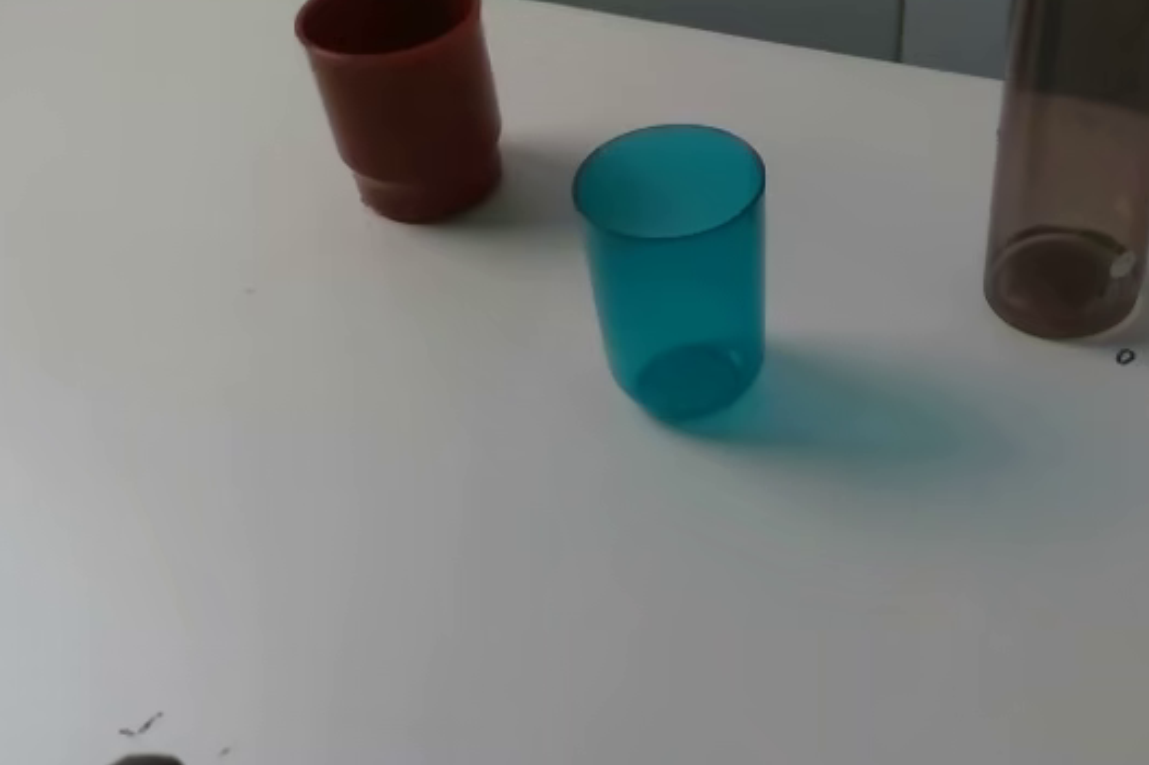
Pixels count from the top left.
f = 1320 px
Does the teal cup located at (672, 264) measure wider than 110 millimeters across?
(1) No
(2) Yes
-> (1)
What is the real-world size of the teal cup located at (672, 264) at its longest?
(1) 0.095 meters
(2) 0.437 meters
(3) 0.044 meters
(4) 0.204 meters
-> (1)
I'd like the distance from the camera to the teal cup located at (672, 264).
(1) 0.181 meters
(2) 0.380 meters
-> (2)
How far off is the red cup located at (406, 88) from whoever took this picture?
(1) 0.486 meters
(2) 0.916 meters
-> (1)
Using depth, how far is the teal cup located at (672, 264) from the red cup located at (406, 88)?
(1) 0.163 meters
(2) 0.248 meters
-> (1)
